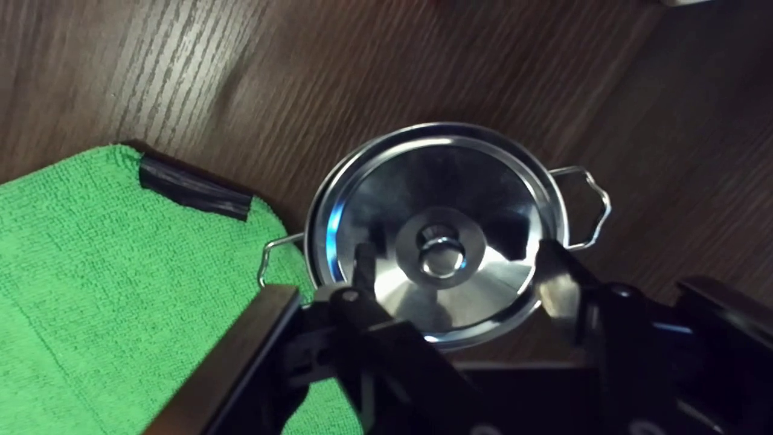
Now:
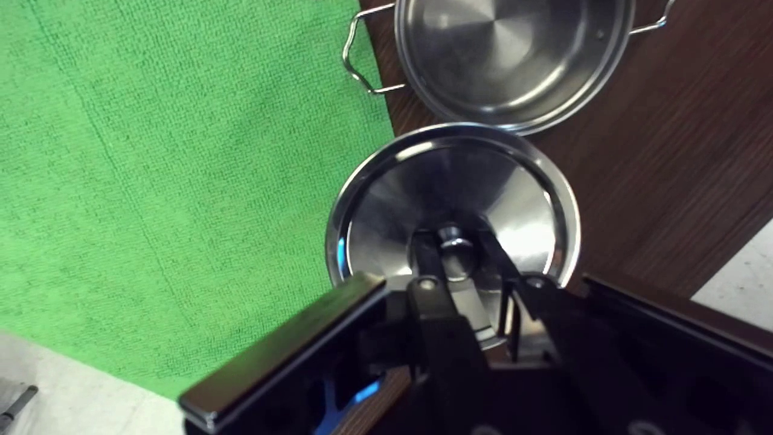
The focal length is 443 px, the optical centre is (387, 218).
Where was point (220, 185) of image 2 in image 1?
[170, 384]
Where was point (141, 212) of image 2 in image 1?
[96, 410]
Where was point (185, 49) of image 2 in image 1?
[121, 271]
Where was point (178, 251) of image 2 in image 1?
out of view
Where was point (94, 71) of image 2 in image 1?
[37, 294]
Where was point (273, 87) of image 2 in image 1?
[211, 299]
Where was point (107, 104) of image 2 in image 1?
[53, 320]
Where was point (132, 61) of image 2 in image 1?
[72, 284]
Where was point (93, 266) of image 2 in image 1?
out of view
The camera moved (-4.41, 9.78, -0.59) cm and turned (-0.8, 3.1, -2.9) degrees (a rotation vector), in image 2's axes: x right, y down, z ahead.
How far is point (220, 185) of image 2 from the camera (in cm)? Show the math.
In image 1: (170, 384)
Lens distortion: small
Without the rotation = (170, 384) rotated by (0.8, -3.1, 2.9) degrees = (132, 370)
Disparity in y = 370 − 185 = 185 px
Pixels from centre = 370 − 218 = 152 px
Depth = (focal length × move down − pixels from centre × move ahead) / disparity = (443 × 9.78 − 152 × (-0.59)) / 185 = (4332.54 − (-89.68)) / 185 = 4422.22 / 185 = 23.9 cm
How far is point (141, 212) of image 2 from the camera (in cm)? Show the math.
In image 1: (96, 410)
Lens distortion: small
Without the rotation = (96, 410) rotated by (0.8, -3.1, 2.9) degrees = (53, 394)
Disparity in y = 394 − 212 = 182 px
Pixels from centre = 394 − 218 = 176 px
Depth = (focal length × move down − pixels from centre × move ahead) / disparity = (443 × 9.78 − 176 × (-0.59)) / 182 = (4332.54 − (-103.84)) / 182 = 4436.38 / 182 = 24.4 cm
